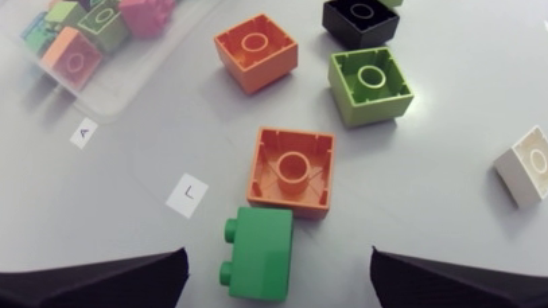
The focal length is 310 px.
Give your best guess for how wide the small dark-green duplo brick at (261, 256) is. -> I'd put it at 1.9 cm.
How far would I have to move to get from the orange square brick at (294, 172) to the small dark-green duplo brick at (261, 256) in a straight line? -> Close to 4.2 cm.
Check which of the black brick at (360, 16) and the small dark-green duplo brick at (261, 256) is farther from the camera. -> The black brick is deeper.
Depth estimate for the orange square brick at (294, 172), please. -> 12.8 cm.
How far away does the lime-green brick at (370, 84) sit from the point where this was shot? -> The depth is 14.0 cm.
